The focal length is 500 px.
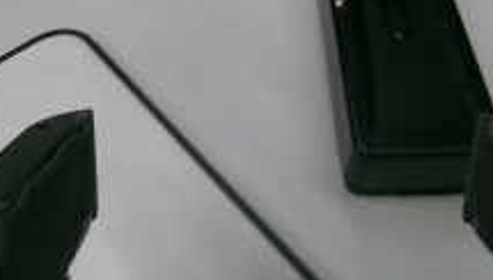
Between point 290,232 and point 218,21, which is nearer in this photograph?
point 290,232

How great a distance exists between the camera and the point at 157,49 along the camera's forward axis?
225 millimetres

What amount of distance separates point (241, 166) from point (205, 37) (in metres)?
0.069

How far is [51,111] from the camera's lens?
20.6 centimetres

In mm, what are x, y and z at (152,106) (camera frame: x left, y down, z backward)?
(39, -14, -205)

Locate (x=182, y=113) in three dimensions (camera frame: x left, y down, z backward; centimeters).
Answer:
(2.7, -1.1, -20.6)

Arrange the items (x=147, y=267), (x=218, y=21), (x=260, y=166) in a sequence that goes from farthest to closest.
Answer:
(x=218, y=21) > (x=260, y=166) > (x=147, y=267)

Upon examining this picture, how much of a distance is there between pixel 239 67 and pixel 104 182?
7.5 cm

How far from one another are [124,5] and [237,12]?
2.24 inches

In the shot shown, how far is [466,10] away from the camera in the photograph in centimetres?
23.0

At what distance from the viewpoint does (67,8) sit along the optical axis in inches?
9.60

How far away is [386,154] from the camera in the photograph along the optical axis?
0.166m

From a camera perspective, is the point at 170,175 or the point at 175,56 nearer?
the point at 170,175

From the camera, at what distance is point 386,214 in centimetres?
17.9

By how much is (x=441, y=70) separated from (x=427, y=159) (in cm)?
3.5

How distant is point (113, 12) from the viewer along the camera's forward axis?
0.240m

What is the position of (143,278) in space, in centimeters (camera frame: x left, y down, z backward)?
(3.4, 4.6, -16.8)

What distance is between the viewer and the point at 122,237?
17.6 cm

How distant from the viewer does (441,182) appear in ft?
0.575

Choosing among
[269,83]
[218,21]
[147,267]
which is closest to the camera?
[147,267]

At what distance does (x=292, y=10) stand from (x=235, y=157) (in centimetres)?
8.3

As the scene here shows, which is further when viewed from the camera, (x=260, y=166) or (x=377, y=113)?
(x=260, y=166)

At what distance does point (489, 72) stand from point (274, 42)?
0.092 metres
